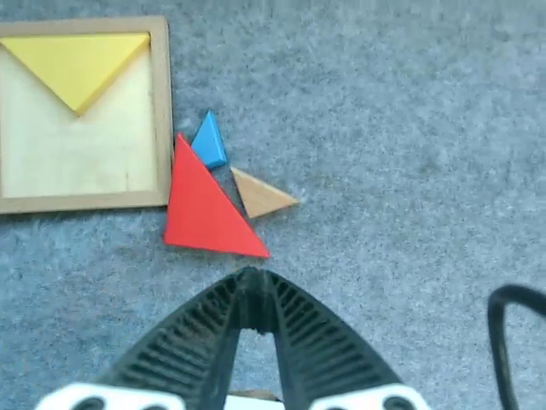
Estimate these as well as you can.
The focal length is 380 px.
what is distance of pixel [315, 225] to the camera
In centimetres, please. 25.5 cm.
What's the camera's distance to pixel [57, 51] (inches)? 9.5 in.
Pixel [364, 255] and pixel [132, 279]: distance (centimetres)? 15.1 cm.
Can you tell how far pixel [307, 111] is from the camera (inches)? 10.0 in.
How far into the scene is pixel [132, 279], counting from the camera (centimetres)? 24.6 cm.
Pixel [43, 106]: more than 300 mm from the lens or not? No.
